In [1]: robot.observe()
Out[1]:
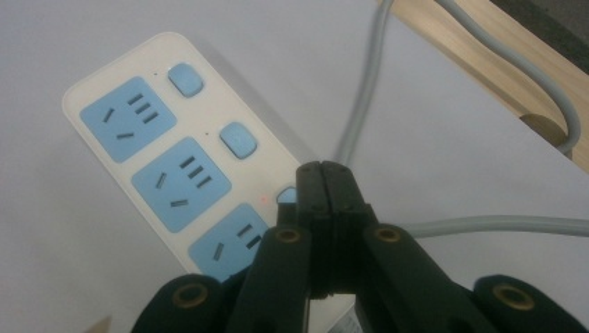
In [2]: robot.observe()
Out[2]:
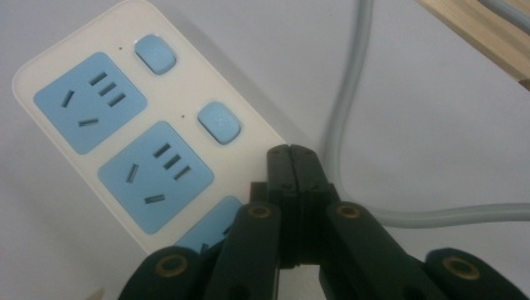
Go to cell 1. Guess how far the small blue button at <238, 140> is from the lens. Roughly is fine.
Depth: 6 in.

